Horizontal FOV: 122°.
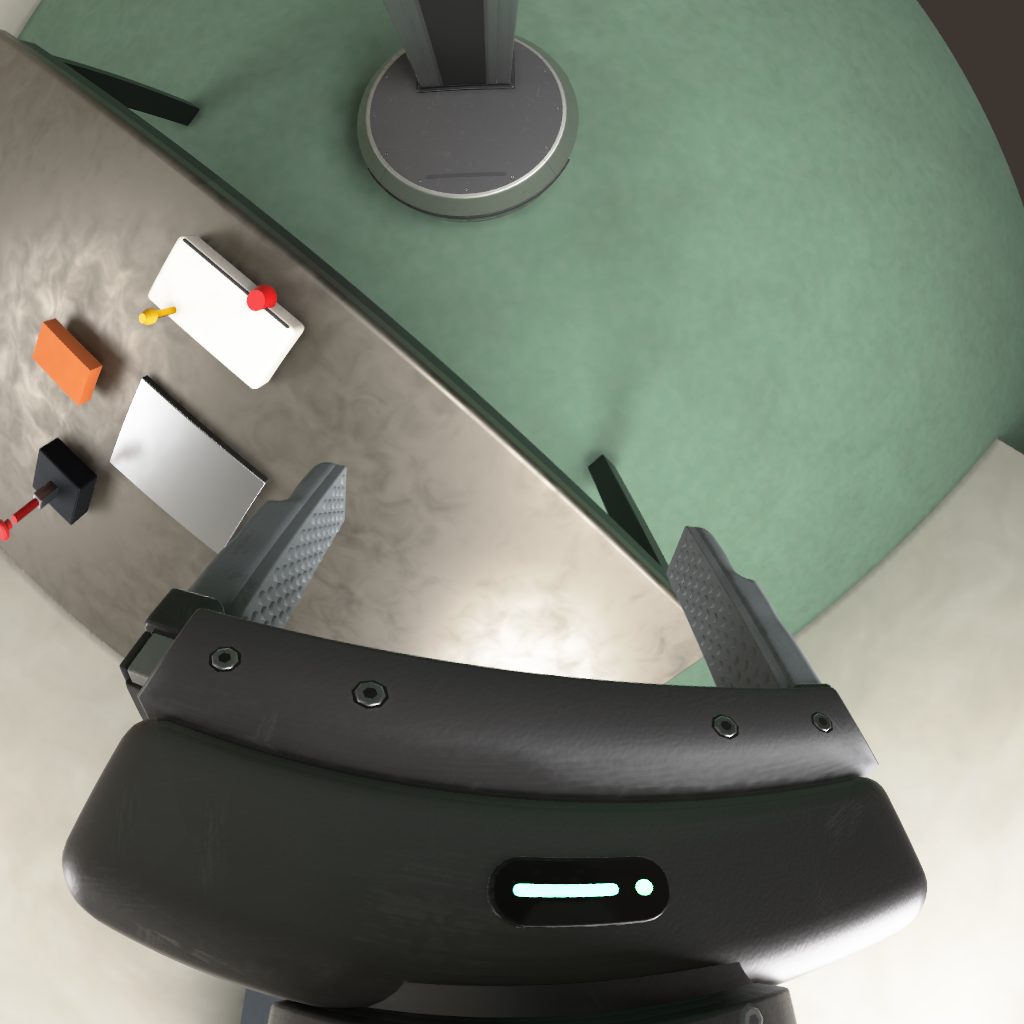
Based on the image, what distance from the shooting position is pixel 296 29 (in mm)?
813

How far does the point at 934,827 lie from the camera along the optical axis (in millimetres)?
972

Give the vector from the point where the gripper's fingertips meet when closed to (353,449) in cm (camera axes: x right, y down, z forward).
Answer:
(-21.8, -8.9, 47.6)

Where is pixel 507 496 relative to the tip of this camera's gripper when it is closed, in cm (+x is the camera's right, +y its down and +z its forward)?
(-0.8, -2.5, 52.0)

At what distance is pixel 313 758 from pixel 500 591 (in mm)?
715

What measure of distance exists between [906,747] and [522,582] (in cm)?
182.2

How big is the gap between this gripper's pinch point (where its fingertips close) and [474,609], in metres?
0.641

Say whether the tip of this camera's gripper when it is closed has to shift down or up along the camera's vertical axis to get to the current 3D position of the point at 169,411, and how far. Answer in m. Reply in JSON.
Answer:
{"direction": "up", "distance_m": 0.150}

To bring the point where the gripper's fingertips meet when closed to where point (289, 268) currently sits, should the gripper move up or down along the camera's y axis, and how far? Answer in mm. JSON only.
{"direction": "up", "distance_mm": 309}

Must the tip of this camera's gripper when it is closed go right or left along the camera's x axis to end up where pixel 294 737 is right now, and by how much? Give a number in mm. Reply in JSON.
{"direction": "left", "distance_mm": 27}

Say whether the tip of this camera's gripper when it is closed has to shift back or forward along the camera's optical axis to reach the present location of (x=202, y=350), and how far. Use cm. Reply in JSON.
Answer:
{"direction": "forward", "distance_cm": 39.0}

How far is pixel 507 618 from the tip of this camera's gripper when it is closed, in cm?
65.4

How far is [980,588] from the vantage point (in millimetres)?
1345

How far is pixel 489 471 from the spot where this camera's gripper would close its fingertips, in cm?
50.5

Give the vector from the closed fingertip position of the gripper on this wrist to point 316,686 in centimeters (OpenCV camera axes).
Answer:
(-2.6, 1.9, -9.8)

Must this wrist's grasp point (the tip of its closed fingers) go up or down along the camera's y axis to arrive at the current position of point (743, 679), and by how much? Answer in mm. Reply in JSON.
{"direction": "down", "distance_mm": 37}

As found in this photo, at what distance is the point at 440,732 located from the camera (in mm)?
53

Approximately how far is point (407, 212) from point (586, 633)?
120.8 centimetres

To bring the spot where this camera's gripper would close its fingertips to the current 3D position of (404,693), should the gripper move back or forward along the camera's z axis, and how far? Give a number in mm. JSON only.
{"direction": "back", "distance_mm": 95}

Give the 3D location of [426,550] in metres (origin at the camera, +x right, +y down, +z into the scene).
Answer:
(-0.129, 0.058, 0.712)
